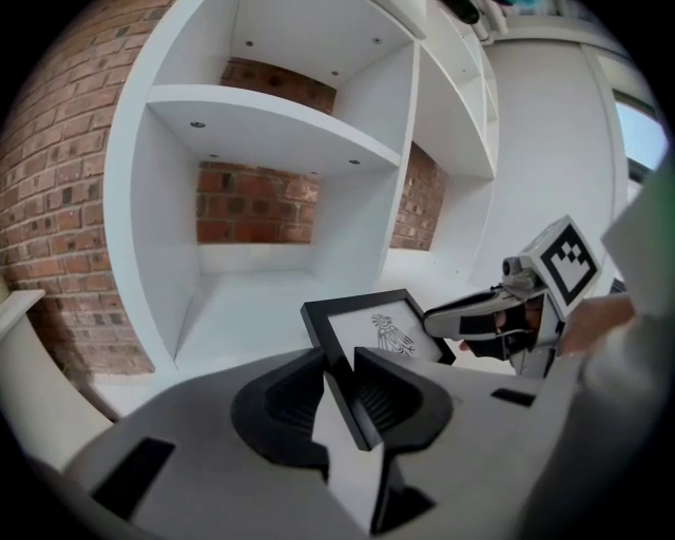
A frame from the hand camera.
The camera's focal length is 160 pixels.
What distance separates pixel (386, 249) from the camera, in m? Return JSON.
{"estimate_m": 0.214}
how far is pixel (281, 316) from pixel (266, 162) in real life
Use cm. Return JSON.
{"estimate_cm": 27.2}
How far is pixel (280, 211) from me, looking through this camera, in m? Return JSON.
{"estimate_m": 0.415}
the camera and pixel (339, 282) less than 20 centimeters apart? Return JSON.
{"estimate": false}
